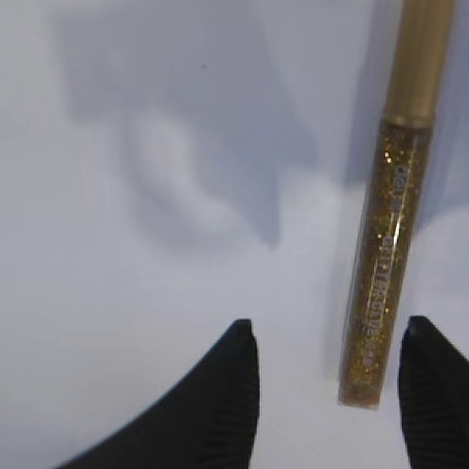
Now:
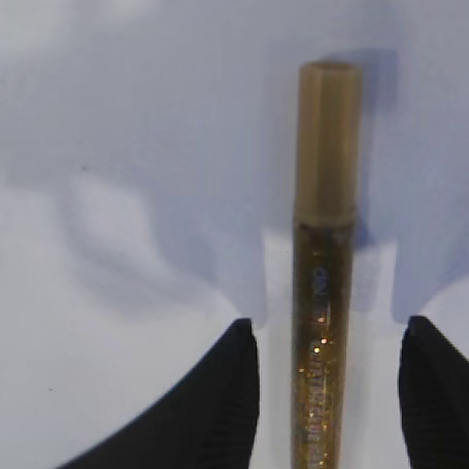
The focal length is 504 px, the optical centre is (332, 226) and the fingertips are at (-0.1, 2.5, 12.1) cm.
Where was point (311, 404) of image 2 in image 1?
[374, 299]
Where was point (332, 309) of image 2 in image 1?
[406, 207]
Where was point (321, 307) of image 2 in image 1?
[397, 204]
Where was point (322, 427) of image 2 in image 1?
[380, 321]
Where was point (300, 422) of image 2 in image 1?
[361, 316]
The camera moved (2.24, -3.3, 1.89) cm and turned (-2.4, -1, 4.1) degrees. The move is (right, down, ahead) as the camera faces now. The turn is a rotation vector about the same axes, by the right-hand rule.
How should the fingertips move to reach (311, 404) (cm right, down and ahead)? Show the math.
Same point in image 1: (374, 299)
Lens distortion: small
Without the rotation = (374, 299) rotated by (2.4, 1, -4.1) degrees = (387, 274)
Parallax in y = 274 - 404 = -130 px
Pixels from centre = 274 - 226 = 48 px
Depth = (focal length × move down - pixels from centre × move ahead) / parallax = (504 × (-3.3) - 48 × 1.89) / (-130) = (-1663.2 - 90.72) / (-130) = -1753.92 / (-130) = 13.5 cm
Right of the camera = (x - centre x) × depth / focal length = (311 - 332) × 13.5 / 504 = -0.6 cm
Down from the camera = (y - centre y) × depth / focal length = (404 - 226) × 13.5 / 504 = 4.8 cm
From the fingertips = (right, down, depth) - fingertips = (-0.6, 4.8, 13.5) - (-0.1, 2.5, 12.1) = (-0.5, 2.3, 1.4) cm
Is that point where the fingertips would close? no
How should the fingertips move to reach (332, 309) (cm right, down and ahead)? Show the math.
Same point in image 1: (406, 207)
Lens distortion: small
Without the rotation = (406, 207) rotated by (2.4, 1, -4.1) degrees = (413, 180)
Parallax in y = 180 - 309 = -129 px
Pixels from centre = 180 - 226 = -46 px
Depth = (focal length × move down - pixels from centre × move ahead) / parallax = (504 × (-3.3) - (-46) × 1.89) / (-129) = (-1663.2 - (-86.94)) / (-129) = -1576.26 / (-129) = 12.2 cm
Right of the camera = (x - centre x) × depth / focal length = (332 - 332) × 12.2 / 504 = 0.0 cm
Down from the camera = (y - centre y) × depth / focal length = (309 - 226) × 12.2 / 504 = 2.0 cm
From the fingertips = (right, down, depth) - fingertips = (0.0, 2.0, 12.2) - (-0.1, 2.5, 12.1) = (0.1, -0.5, 0.1) cm
Is that point where the fingertips would close? yes
